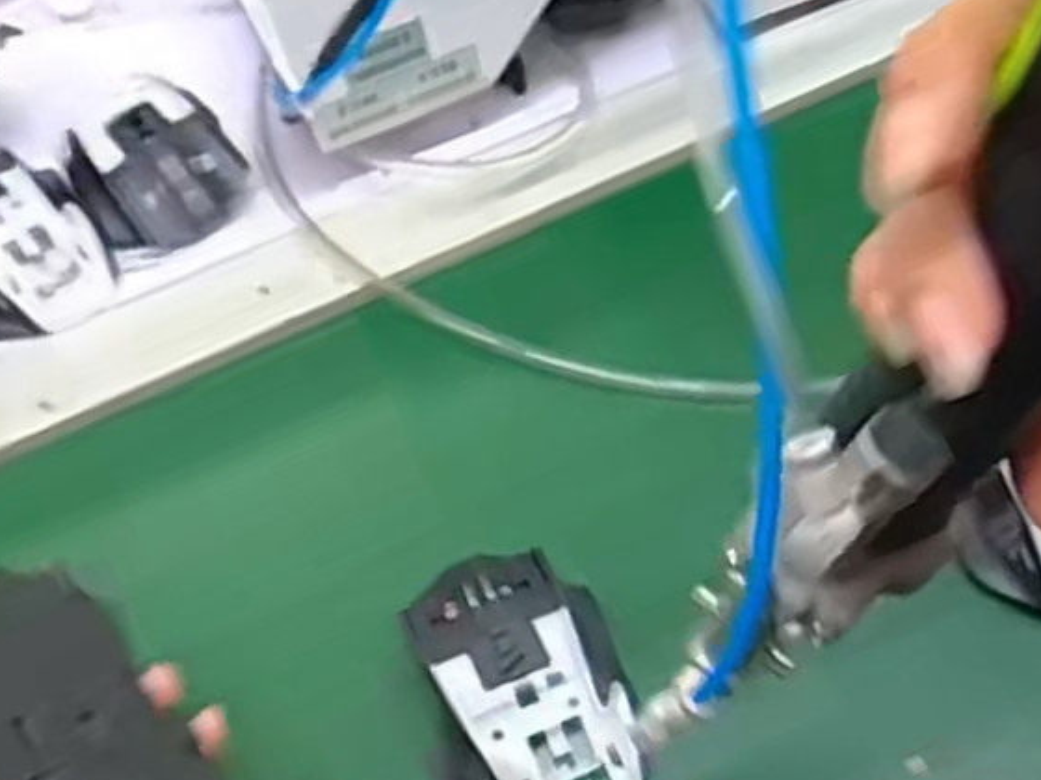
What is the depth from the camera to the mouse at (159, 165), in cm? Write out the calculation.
Edge pixels: (116, 89), (219, 230)
Actual size across the line of sight: about 8.2 cm
Apparent size = sqrt((219 - 116)^2 + (230 - 89)^2) = 175 px
Focal length: about 1300 px
Distance = focal length * actual size / apparent size = 1300 * 8.2 / 175 = 60.9 cm
